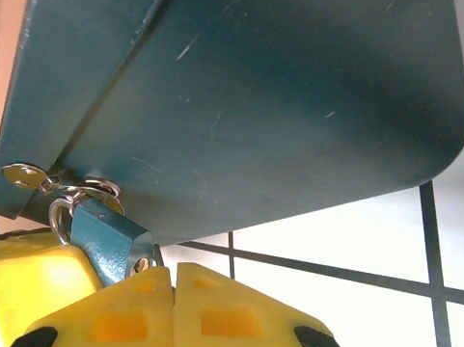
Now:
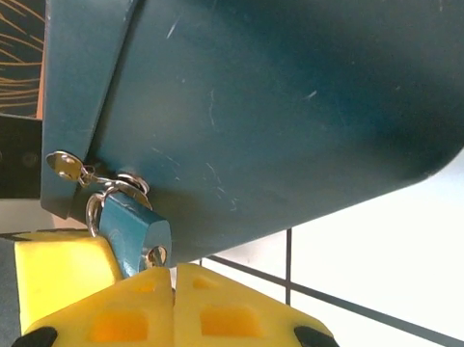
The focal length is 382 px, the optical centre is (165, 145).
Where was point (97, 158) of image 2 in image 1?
moved
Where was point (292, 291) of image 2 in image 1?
[236, 258]
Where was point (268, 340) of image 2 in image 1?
on the gripper
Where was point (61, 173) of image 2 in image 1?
moved
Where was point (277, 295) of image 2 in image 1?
[222, 265]
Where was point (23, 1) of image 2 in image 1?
out of view
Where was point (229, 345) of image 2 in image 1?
on the gripper
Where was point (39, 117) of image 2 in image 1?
out of view
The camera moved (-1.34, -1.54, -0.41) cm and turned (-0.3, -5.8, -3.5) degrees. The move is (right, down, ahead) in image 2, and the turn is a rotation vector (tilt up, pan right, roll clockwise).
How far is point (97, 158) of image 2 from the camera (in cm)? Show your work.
Same point in image 1: it moved, so can't triangulate
Depth ~ 12.1 cm
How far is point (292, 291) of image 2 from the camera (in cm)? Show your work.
Same point in image 1: (236, 258)
Lens distortion: small
Corrected for the turn = (236, 258) rotated by (0.3, 5.8, 3.5) degrees = (270, 264)
Disparity in y = 264 - 291 = -27 px
Pixels from centre = 264 - 145 = 119 px
Depth = (focal length * move down - pixels from centre * move ahead) / disparity = (382 * (-1.54) - 119 * (-0.41)) / (-27) = (-588.28 - (-48.79)) / (-27) = -539.49 / (-27) = 20.0 cm
